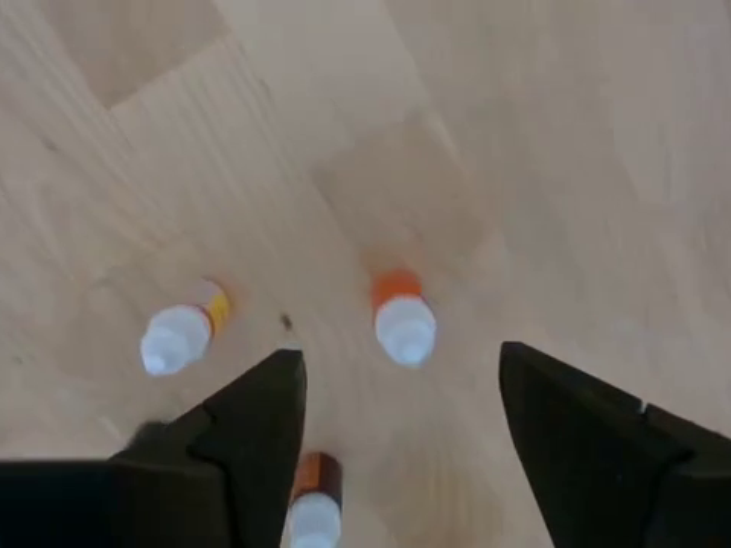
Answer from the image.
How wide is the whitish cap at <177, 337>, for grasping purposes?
2.1 cm.
